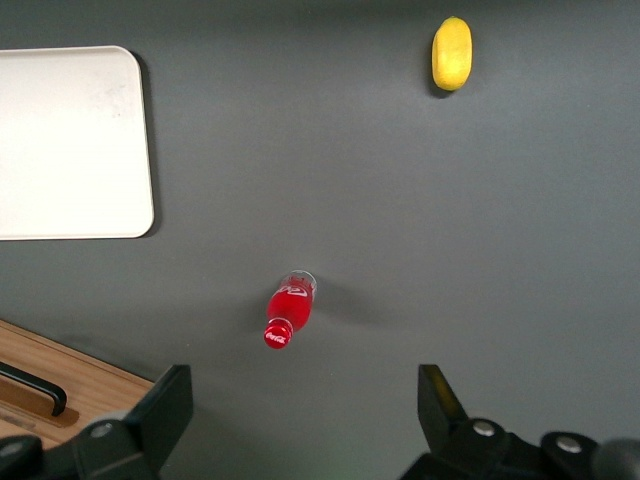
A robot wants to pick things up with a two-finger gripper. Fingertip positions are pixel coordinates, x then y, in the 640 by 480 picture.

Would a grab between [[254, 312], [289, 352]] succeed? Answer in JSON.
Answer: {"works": true}

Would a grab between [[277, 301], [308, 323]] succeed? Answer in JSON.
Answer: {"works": false, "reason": "slips"}

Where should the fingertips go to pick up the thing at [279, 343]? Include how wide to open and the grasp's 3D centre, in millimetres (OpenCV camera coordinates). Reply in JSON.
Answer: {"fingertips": [[261, 332], [300, 322]], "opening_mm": 45, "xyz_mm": [-48, 96, 425]}

